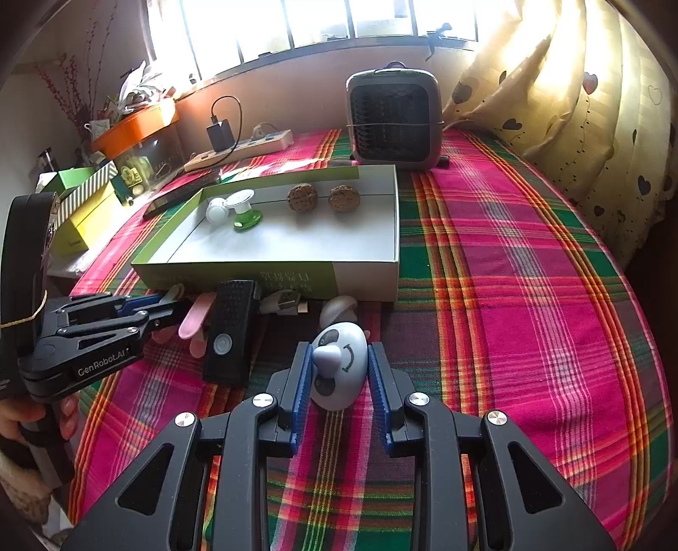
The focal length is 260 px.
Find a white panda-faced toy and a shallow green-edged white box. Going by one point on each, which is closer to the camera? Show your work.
White panda-faced toy: pixel (340, 349), depth ≈ 11.8 cm
Shallow green-edged white box: pixel (297, 240), depth ≈ 23.0 cm
Comparison: 11.8 < 23.0
Closer to the camera: white panda-faced toy
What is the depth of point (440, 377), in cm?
12.9
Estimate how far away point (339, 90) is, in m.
0.468
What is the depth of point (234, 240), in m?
0.247
